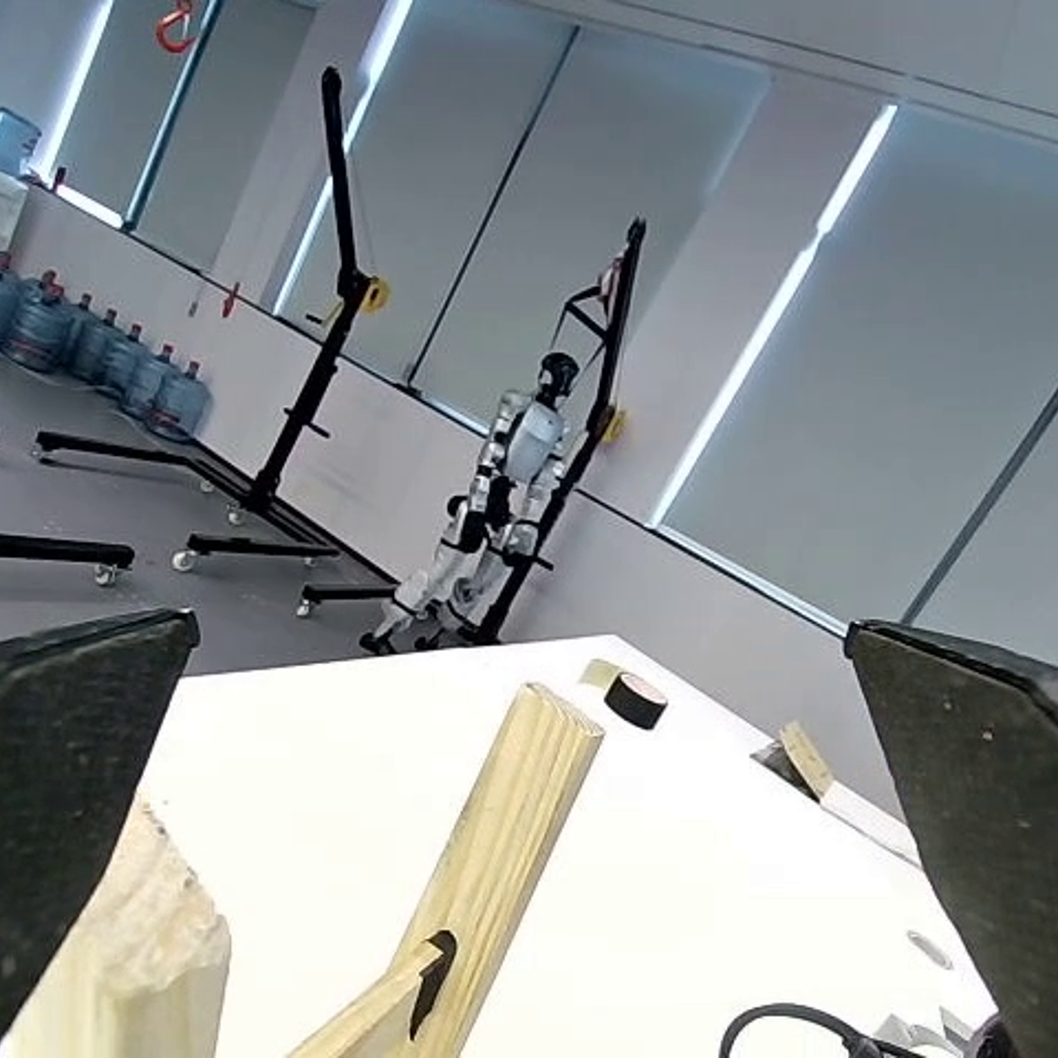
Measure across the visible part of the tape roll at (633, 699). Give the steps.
True span ≈ 8.7 cm
Edges: (611, 686), (660, 716)
Span in pixels = √((660 - 611)² + (716 - 686)²) = 57 px
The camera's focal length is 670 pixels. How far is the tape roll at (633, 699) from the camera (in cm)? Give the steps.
Depth = focal length × true span / span in pixels = 670 × 8.7 / 57 = 102.3 cm
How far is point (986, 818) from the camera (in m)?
0.07
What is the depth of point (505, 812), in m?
0.20
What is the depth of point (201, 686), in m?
0.57
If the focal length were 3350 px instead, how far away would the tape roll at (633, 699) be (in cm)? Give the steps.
Depth = focal length × true span / span in pixels = 3350 × 8.7 / 57 = 511.3 cm
